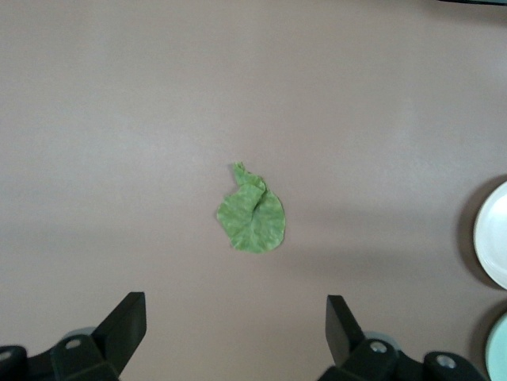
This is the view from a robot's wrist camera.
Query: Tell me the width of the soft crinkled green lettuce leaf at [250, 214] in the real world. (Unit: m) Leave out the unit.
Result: 0.106
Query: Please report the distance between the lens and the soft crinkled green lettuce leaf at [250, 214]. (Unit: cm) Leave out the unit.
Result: 50.3
